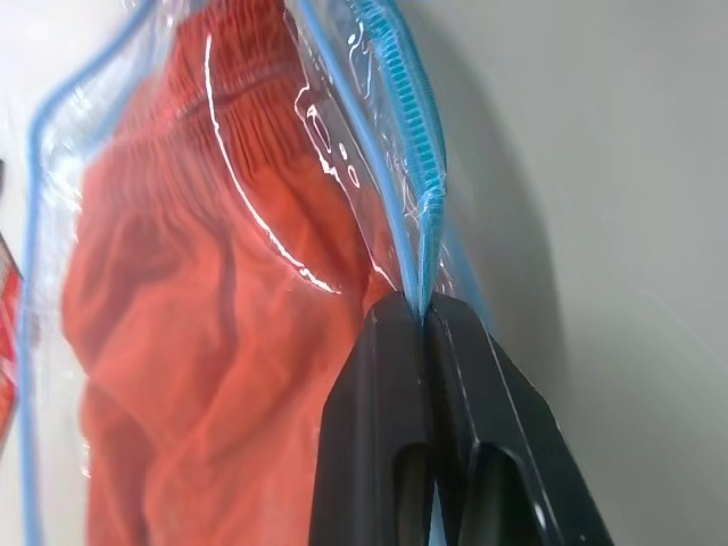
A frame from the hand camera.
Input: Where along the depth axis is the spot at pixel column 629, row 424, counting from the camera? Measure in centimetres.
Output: 9.9 centimetres.
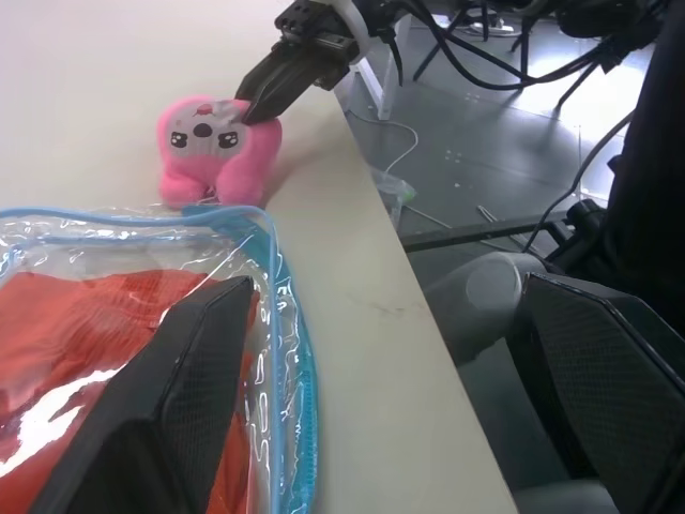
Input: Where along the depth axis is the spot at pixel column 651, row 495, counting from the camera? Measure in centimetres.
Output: 6.1 centimetres.
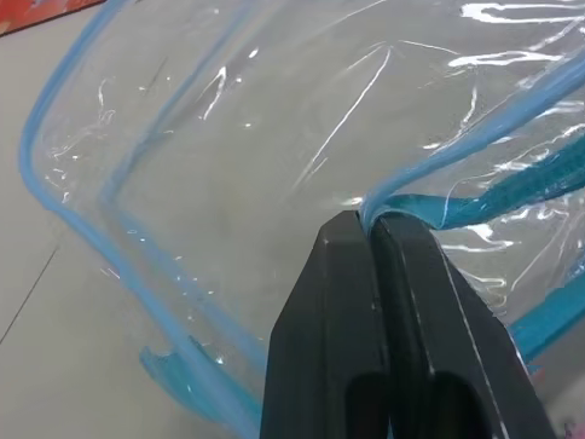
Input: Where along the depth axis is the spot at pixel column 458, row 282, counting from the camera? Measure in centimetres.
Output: 6.7 centimetres.
